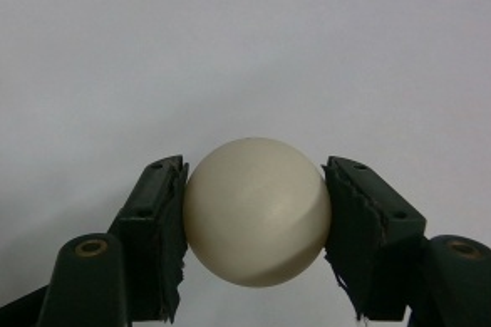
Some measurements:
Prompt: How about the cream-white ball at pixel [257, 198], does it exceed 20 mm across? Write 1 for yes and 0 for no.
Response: 1

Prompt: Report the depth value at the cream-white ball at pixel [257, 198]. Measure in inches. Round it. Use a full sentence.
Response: The estimated depth of the cream-white ball at pixel [257, 198] from the camera is 3 in.

